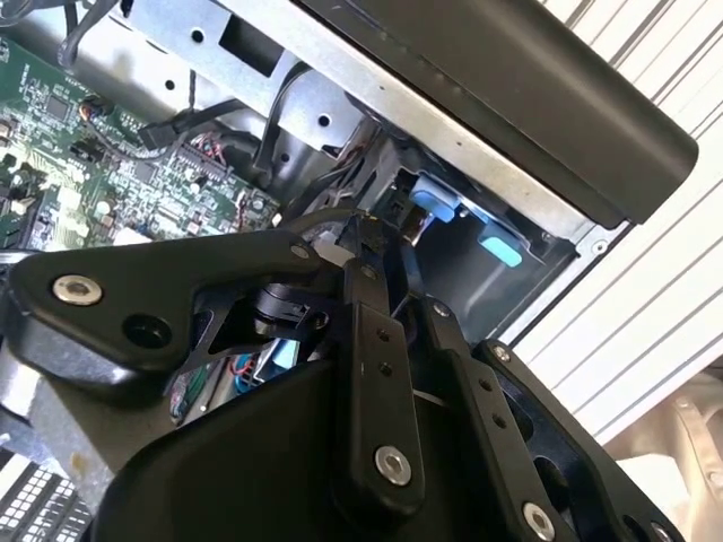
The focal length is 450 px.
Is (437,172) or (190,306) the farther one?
(437,172)

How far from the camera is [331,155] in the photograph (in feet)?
0.688

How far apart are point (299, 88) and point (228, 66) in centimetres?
3.1

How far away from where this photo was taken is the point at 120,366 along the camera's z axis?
62 mm

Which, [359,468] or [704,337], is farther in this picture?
[704,337]

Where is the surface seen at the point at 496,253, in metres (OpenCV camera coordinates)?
(0.049, -0.006, 0.162)

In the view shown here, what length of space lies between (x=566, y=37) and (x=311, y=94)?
0.106m

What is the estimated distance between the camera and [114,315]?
6.7cm

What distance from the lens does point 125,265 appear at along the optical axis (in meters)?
0.077

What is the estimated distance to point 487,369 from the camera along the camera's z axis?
3.91 inches

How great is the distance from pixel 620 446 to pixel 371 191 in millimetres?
553

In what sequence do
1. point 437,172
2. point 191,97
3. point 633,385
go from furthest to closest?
point 633,385 → point 191,97 → point 437,172

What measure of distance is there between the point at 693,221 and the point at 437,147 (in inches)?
11.46

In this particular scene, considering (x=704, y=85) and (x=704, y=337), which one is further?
(x=704, y=337)

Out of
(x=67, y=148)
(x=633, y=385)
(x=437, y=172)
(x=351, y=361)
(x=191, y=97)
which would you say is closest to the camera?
(x=351, y=361)

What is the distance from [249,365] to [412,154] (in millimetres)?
150

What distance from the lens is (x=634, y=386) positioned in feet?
1.311

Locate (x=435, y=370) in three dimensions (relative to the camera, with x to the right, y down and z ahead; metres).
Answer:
(0.017, 0.023, 0.101)

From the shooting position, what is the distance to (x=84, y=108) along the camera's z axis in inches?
10.11

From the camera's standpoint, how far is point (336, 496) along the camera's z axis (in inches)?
2.49

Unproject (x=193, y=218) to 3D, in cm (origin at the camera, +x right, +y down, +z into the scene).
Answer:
(-11.3, -3.5, 30.4)

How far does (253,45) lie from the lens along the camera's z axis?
0.188 meters
